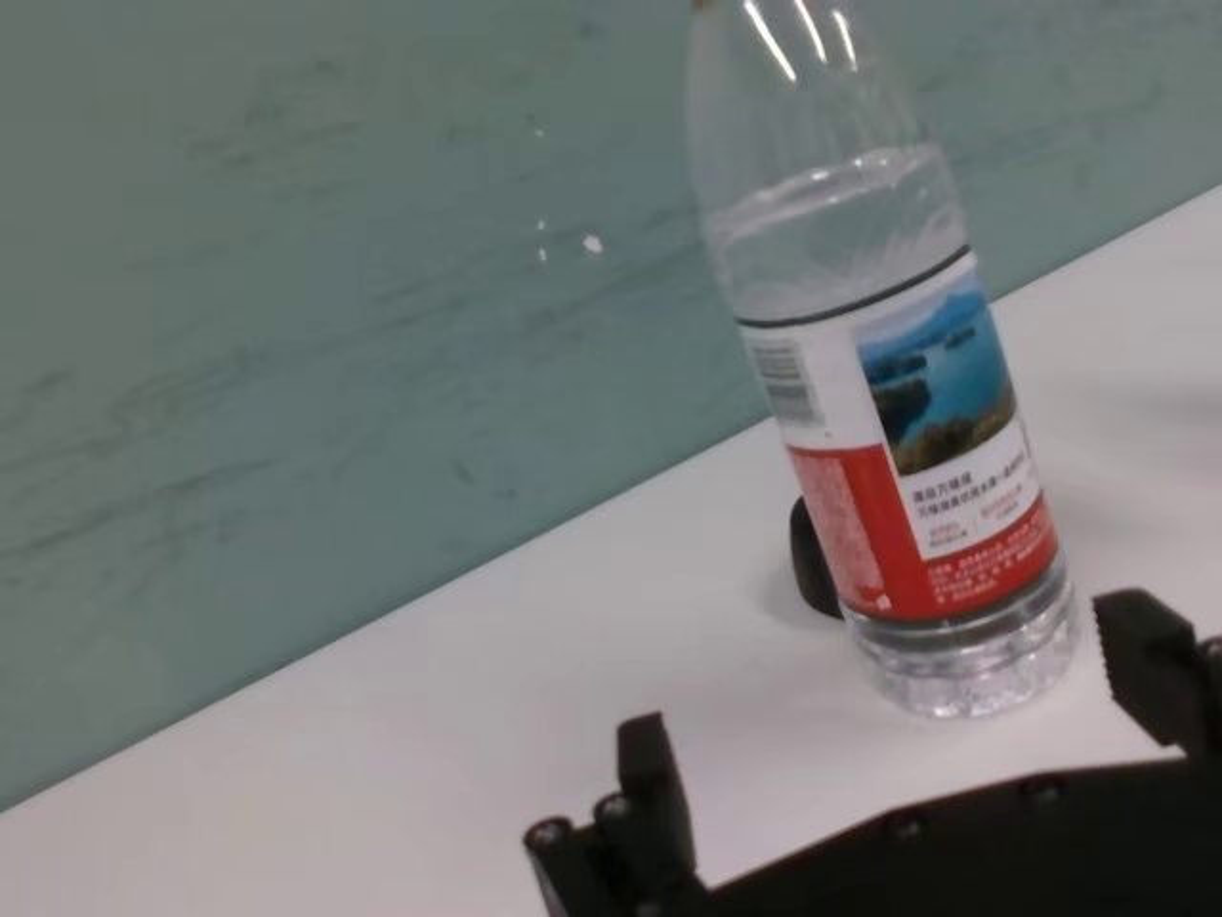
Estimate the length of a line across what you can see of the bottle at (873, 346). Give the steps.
Physical size: about 5.8 cm
Endpoints: (764, 383), (987, 309)
Size in the image = sqrt((987 - 764)^2 + (383 - 309)^2) = 235 px
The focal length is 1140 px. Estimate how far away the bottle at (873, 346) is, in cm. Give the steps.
Depth = focal length * physical size / size in the image = 1140 * 5.8 / 235 = 28.1 cm
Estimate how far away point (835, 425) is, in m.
0.291
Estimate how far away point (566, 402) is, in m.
0.574
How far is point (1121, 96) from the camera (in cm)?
67.0
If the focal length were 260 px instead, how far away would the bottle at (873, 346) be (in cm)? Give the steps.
Depth = focal length * physical size / size in the image = 260 * 5.8 / 235 = 6.4 cm
